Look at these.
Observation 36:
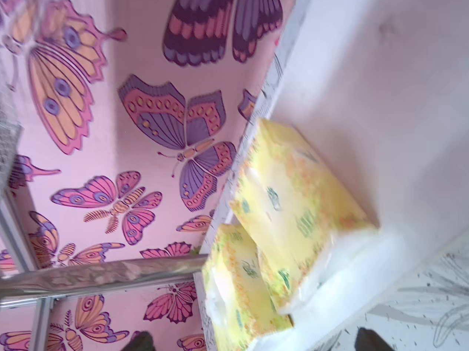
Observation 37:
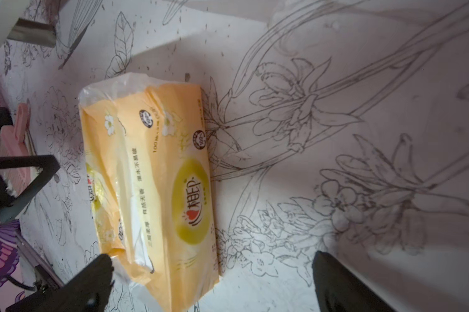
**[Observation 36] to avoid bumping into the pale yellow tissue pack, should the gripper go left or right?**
Left

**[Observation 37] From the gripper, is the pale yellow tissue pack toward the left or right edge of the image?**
Left

